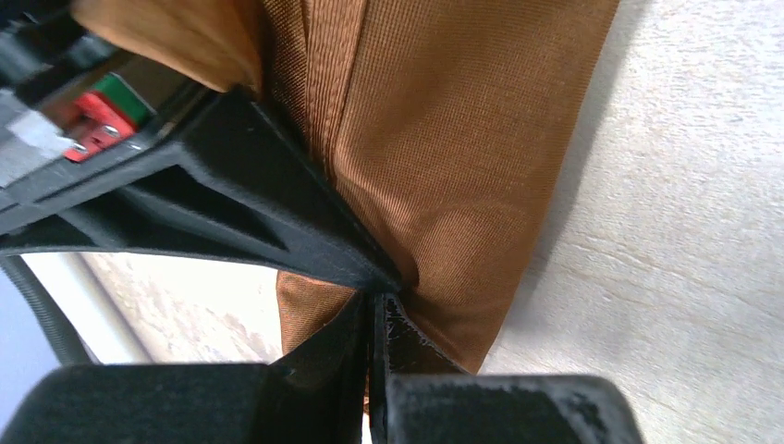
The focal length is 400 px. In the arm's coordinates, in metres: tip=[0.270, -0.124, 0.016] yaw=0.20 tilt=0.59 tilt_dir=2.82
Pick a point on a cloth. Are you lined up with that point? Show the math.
Cloth: at (428, 90)
Going straight down, the gripper lands at: (388, 280)
Error right in the image ≈ 0.024 m
Error up in the image ≈ 0.078 m
Image right, in the arm's axes = (cos(yaw), sin(yaw)) = (cos(0.20), sin(0.20)) = (0.980, 0.199)
Image up, in the arm's axes = (-sin(yaw), cos(yaw)) = (-0.199, 0.980)
Move = error right · image right + error up · image up = 0.024 · (0.980, 0.199) + 0.078 · (-0.199, 0.980) = (0.008, 0.081) m
Goal = tip + move = (0.270, -0.124) + (0.008, 0.081) = (0.278, -0.043) m
Distance to move = √(0.008² + 0.081²) = 0.081 m
Lined up (within 0.02 m)? 0.081 ≥ 0.02, so no
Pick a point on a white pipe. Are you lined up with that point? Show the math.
White pipe: at (64, 273)
Going straight down, the gripper lands at: (388, 280)
Error right in the image ≈ -0.283 m
Error up in the image ≈ -0.096 m
Image right, in the arm's axes = (cos(yaw), sin(yaw)) = (cos(0.20), sin(0.20)) = (0.980, 0.199)
Image up, in the arm's axes = (-sin(yaw), cos(yaw)) = (-0.199, 0.980)
Move = error right · image right + error up · image up = -0.283 · (0.980, 0.199) + (-0.096) · (-0.199, 0.980) = (-0.258, -0.150) m
Goal = tip + move = (0.270, -0.124) + (-0.258, -0.150) = (0.012, -0.274) m
Distance to move = √((-0.258)² + (-0.150)²) = 0.298 m
Lined up (within 0.02 m)? 0.298 ≥ 0.02, so no
